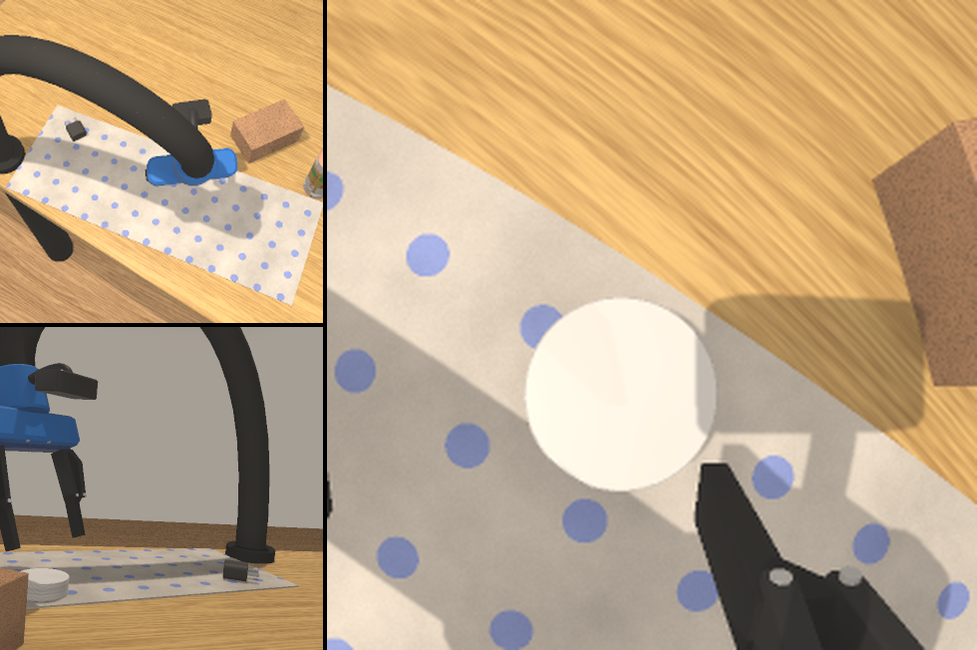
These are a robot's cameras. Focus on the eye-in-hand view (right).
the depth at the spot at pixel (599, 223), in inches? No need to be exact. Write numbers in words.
nine inches
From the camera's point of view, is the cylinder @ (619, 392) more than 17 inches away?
no
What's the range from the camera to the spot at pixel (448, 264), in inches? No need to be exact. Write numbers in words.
nine inches
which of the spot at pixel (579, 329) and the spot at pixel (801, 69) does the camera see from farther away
the spot at pixel (801, 69)
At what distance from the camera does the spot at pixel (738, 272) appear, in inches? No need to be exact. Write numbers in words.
nine inches
